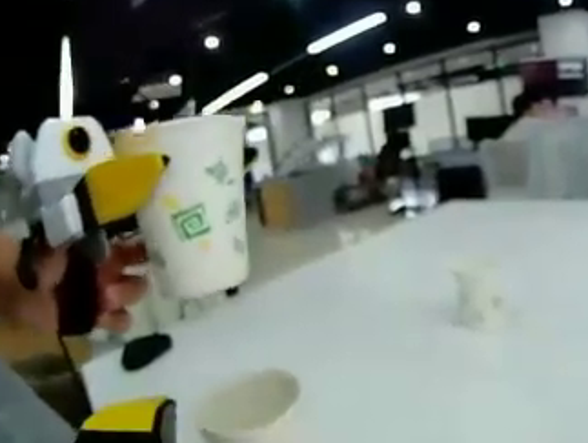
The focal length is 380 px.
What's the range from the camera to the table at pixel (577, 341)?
Its depth is about 31.9 cm.
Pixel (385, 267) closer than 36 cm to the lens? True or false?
False.
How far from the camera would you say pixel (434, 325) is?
Close to 46.3 cm.
